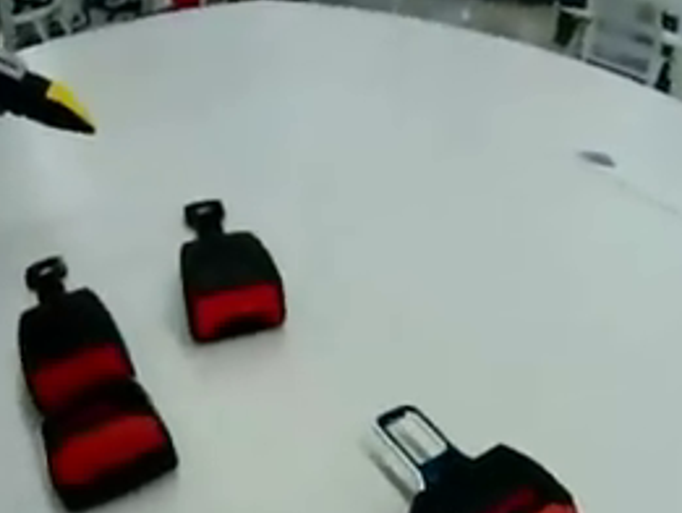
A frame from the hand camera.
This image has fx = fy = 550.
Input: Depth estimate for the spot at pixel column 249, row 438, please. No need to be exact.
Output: Roughly 9 inches from the viewpoint.
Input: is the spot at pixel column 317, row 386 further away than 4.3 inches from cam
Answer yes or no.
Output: yes
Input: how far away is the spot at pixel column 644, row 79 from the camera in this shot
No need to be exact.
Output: Close to 105 inches.
